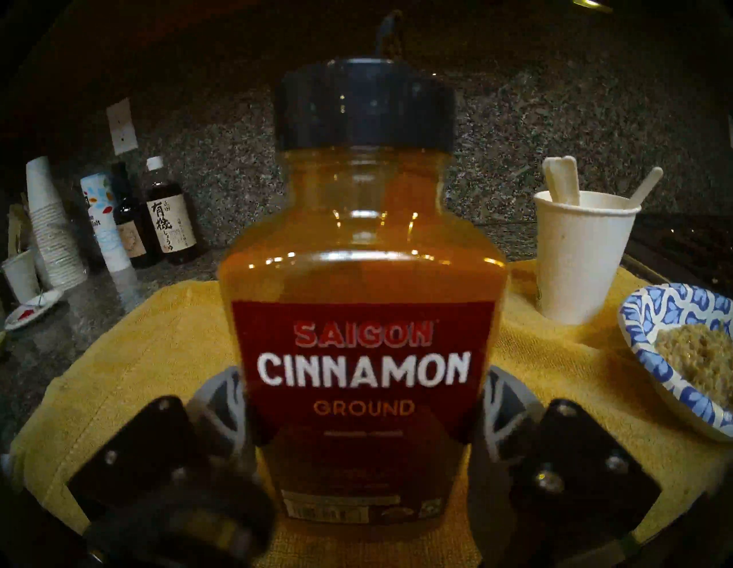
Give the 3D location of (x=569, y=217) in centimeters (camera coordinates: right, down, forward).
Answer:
(15.3, -5.1, 19.2)

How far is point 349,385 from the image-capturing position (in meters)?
0.07

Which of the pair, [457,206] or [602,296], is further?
[457,206]

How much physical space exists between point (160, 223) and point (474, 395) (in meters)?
0.59

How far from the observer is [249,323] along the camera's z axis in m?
0.07

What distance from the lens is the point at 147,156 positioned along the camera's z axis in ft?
1.65

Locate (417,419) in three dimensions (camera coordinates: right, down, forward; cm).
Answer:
(1.5, 3.9, 7.8)

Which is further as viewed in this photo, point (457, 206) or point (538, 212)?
point (457, 206)

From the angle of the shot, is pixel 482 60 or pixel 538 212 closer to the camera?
pixel 538 212

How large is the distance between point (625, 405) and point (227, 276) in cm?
22.3

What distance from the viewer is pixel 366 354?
0.07 m

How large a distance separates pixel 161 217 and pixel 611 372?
0.65 metres

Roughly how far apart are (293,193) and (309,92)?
2.6cm

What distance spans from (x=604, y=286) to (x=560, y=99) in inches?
17.64

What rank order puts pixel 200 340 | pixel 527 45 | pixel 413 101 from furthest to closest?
pixel 527 45, pixel 200 340, pixel 413 101

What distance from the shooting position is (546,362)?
18.1cm

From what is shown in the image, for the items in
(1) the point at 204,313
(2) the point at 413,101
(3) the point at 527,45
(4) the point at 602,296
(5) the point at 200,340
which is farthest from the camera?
(3) the point at 527,45

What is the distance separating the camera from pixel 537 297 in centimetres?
25.8

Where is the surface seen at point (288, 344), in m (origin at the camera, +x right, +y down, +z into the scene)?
(-0.020, 0.015, 0.070)

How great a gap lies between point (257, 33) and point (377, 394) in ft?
2.00

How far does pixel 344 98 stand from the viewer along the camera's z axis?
6.3 cm

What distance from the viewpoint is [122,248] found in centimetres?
51.9

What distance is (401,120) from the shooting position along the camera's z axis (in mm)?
65
